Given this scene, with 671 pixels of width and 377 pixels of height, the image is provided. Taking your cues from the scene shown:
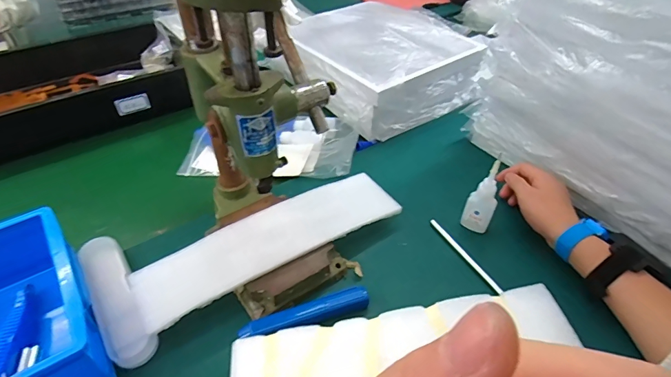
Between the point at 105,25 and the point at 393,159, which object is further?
the point at 105,25

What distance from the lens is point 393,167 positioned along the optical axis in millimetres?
628

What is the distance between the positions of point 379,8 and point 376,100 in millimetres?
287

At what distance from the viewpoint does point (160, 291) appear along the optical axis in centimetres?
41.5

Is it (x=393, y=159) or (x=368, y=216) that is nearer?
(x=368, y=216)

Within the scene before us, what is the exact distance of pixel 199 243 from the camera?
45.9 centimetres

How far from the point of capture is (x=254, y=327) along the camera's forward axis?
16.17 inches

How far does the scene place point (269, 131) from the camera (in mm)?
355

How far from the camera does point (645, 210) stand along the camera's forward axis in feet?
1.53

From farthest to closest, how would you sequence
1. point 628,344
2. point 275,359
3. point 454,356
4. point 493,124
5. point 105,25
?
point 105,25, point 493,124, point 628,344, point 275,359, point 454,356

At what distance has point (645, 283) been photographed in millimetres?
414

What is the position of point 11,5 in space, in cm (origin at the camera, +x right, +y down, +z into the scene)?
(-74.8, -42.2, 90.2)

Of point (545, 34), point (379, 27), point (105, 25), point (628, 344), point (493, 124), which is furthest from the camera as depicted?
point (105, 25)

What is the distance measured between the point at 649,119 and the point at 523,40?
6.75 inches

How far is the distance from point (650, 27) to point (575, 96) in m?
0.10

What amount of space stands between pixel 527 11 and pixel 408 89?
0.19 meters

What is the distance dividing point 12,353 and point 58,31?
1017mm

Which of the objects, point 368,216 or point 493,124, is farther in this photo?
point 493,124

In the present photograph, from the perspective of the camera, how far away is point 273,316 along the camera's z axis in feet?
1.39

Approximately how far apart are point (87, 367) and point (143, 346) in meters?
0.06

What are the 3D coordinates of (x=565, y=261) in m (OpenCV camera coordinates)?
(0.281, 0.090, 0.477)

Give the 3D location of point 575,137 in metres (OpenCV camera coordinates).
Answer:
(0.308, -0.066, 0.501)

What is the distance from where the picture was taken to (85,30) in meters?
1.10
